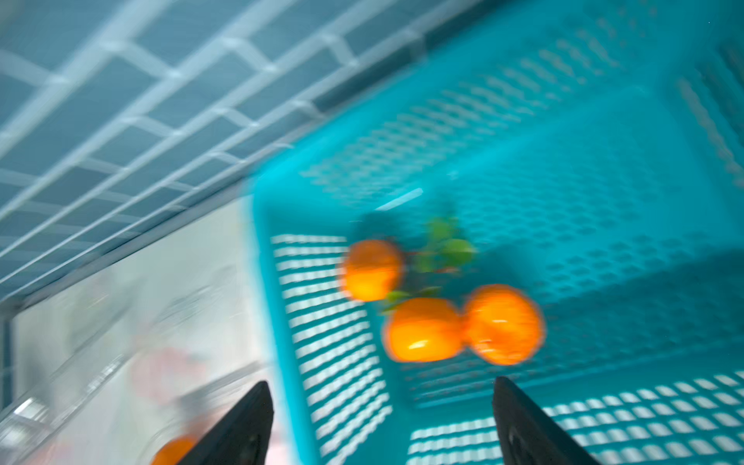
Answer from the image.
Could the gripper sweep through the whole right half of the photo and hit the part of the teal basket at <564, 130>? Yes.
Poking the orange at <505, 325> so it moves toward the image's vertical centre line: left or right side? Right.
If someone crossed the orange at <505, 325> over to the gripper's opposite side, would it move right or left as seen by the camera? Left.
